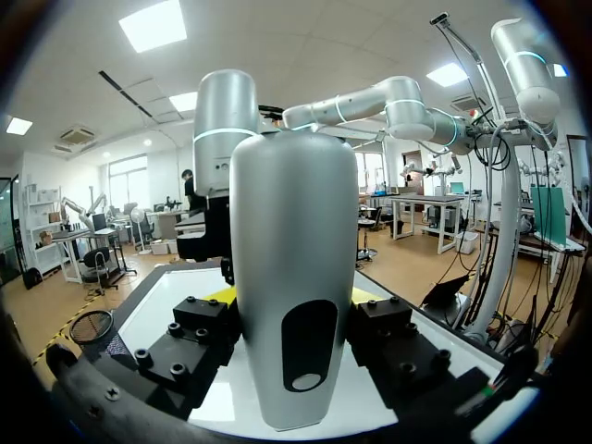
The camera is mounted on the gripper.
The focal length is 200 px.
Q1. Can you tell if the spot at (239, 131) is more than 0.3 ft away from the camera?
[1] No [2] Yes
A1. 2

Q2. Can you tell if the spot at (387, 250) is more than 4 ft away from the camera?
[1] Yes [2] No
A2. 1

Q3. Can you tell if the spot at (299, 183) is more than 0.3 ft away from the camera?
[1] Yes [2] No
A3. 2

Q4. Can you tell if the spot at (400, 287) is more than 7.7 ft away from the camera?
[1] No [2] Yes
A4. 1

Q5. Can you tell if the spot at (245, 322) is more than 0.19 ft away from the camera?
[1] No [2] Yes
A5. 2

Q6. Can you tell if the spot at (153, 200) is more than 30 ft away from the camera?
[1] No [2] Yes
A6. 1

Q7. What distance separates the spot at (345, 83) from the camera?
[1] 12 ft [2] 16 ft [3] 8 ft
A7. 3

